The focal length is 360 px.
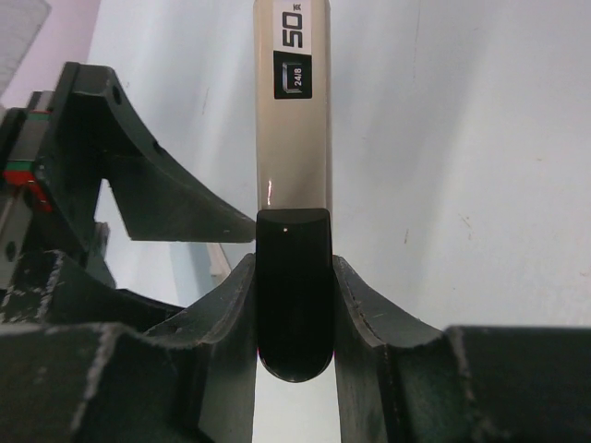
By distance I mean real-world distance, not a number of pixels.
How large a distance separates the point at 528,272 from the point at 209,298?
0.646 ft

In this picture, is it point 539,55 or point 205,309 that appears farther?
point 539,55

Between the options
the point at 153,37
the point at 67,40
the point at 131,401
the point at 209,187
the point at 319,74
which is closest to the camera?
the point at 131,401

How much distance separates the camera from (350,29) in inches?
11.47

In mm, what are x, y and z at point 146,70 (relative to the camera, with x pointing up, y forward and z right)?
(185, 428, -181)

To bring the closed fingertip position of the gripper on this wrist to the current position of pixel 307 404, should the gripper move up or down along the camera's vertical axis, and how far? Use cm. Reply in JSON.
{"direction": "down", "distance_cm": 12.3}

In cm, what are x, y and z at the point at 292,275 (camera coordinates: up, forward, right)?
(-1.8, 13.0, -0.2)

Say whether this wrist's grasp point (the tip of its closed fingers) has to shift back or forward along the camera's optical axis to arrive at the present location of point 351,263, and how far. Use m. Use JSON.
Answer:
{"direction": "forward", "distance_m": 0.121}

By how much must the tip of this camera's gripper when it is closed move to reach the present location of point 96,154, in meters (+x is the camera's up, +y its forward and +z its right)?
(0.049, 0.013, -0.090)

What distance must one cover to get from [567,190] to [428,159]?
8.3 centimetres

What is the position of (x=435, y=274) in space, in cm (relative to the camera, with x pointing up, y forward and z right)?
(-3.3, 23.9, 9.1)

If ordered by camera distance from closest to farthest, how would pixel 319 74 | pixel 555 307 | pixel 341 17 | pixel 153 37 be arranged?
pixel 319 74 → pixel 555 307 → pixel 341 17 → pixel 153 37

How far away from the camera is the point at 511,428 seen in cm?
3.1

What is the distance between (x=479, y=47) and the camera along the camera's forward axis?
0.781ft

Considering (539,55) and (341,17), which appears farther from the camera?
(341,17)

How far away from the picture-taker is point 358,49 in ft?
0.94

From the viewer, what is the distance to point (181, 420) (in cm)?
5.9

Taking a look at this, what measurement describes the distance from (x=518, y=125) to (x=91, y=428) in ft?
0.84

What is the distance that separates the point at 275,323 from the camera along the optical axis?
13.1cm

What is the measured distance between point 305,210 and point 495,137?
0.16m

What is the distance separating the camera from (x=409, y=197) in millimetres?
253

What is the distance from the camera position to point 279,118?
13.3cm

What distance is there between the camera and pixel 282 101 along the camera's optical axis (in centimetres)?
13.3

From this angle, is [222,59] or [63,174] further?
[222,59]

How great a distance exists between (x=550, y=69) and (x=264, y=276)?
8.59 inches

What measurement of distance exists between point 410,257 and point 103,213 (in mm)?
376

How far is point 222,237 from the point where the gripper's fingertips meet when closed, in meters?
0.09
